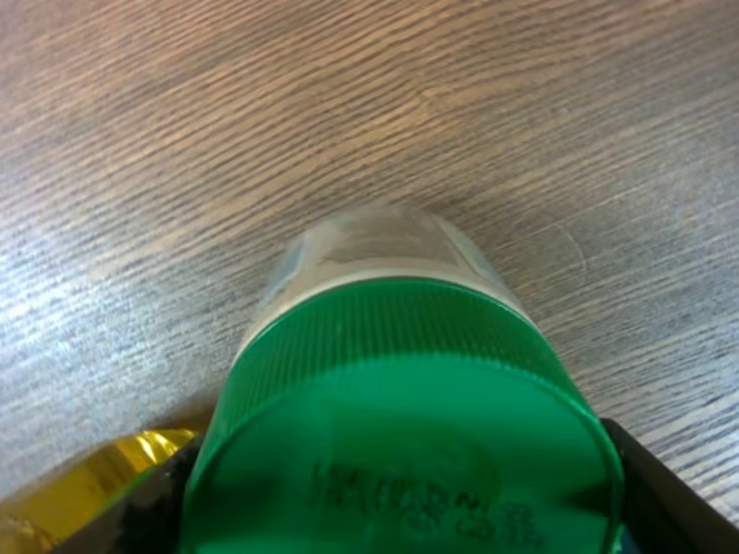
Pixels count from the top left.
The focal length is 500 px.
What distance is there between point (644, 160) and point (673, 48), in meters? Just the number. 0.037
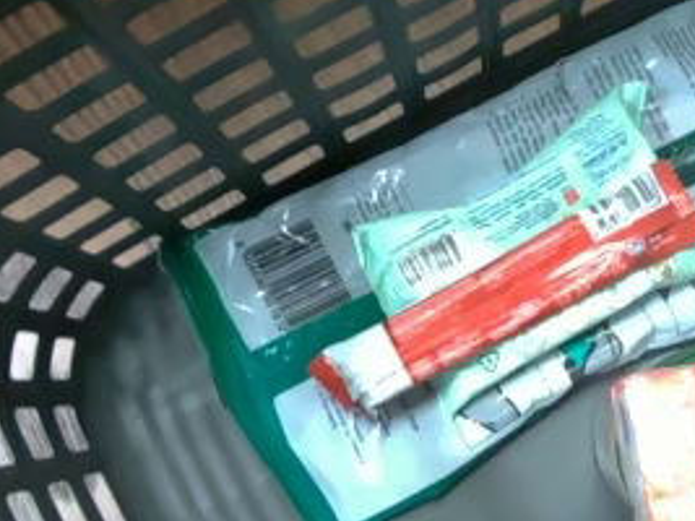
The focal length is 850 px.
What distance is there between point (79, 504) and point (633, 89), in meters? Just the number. 0.260
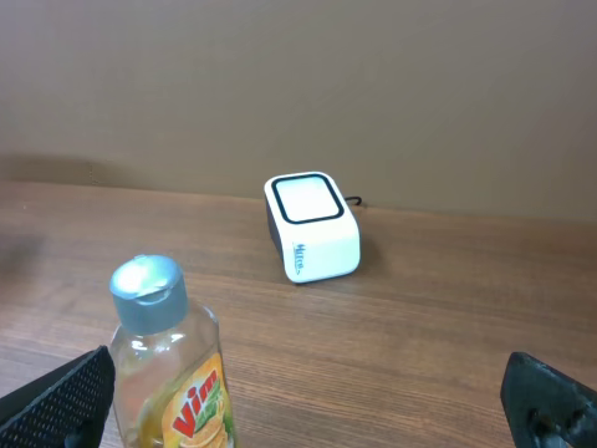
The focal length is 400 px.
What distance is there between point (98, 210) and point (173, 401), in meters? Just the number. 0.553
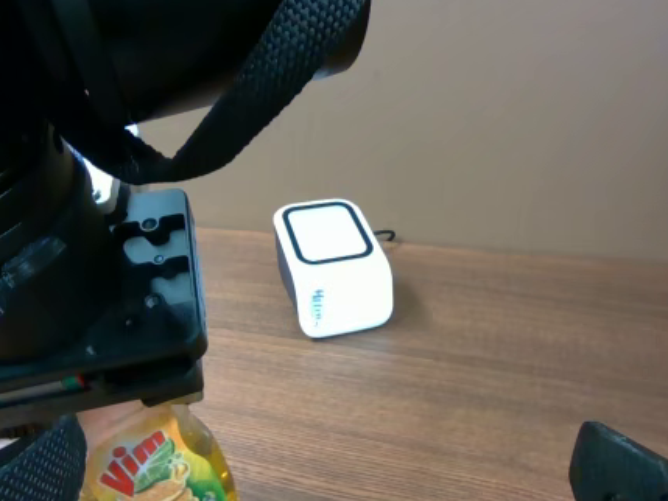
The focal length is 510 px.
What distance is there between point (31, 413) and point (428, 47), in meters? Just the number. 0.513
